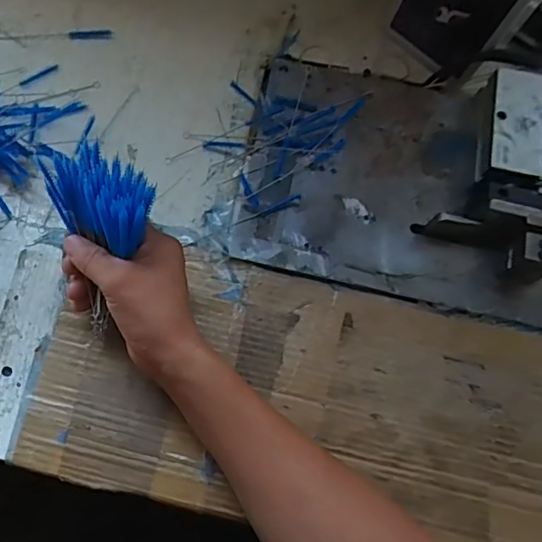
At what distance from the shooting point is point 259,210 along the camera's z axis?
1.615 feet

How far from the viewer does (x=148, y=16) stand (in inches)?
22.38

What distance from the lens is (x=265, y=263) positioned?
1.569 feet

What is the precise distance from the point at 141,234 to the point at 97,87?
9.27 inches

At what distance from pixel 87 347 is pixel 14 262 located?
0.347 ft

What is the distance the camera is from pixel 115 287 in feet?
1.185

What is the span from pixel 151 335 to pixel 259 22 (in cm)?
39.6

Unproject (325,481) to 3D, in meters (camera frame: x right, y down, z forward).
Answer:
(0.035, 0.144, 0.360)

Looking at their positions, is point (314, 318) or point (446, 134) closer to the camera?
point (314, 318)

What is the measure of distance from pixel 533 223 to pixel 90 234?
1.196 feet

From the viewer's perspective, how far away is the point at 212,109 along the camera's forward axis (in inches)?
21.37

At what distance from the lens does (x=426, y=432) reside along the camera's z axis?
452mm

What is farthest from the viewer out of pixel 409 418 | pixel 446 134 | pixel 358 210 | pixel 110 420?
pixel 446 134

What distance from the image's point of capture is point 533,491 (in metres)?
0.456

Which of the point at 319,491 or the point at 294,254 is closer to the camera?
the point at 319,491

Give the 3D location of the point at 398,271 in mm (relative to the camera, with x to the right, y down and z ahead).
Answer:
(106, 3, 499)

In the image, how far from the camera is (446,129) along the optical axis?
0.584 metres

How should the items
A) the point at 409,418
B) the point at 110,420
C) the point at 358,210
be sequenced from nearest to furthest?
the point at 110,420, the point at 409,418, the point at 358,210

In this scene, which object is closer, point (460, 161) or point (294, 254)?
point (294, 254)

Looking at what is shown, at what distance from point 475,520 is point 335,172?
0.320m

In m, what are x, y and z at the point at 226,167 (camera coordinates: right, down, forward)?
(-0.047, -0.097, 0.519)

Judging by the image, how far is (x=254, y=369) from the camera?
444mm

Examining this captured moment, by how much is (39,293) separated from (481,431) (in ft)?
1.283
